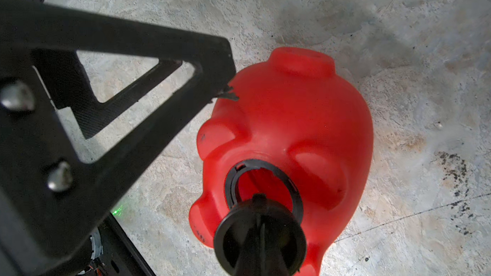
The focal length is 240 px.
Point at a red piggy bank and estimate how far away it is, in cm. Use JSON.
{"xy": [286, 140], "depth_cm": 10.9}
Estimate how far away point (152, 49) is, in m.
0.076
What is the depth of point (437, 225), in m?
0.180
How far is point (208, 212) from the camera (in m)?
0.133
